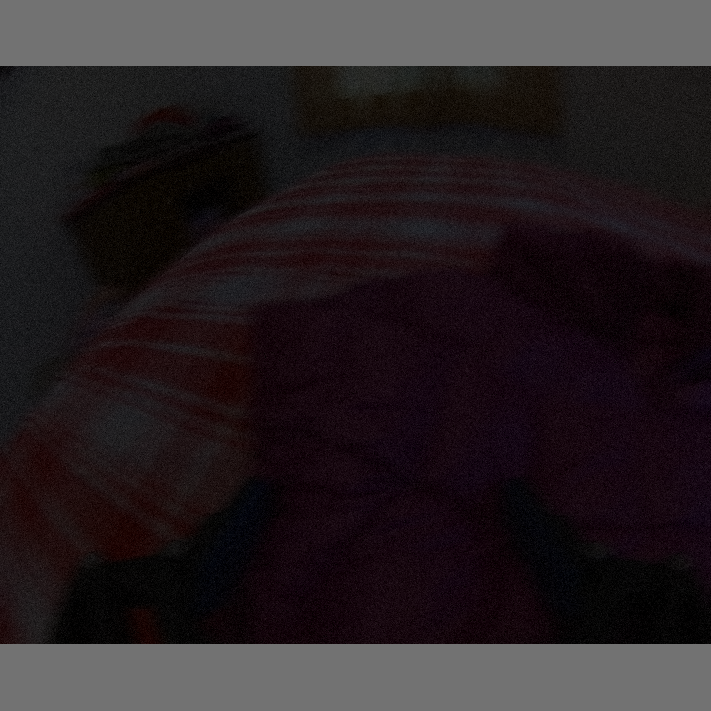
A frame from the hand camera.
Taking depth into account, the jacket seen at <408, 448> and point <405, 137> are 199.4 cm apart.
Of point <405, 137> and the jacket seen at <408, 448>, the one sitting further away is point <405, 137>.
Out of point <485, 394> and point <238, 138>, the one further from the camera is point <238, 138>.
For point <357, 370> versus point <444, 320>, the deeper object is point <444, 320>.
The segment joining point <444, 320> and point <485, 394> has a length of 5.4 cm.
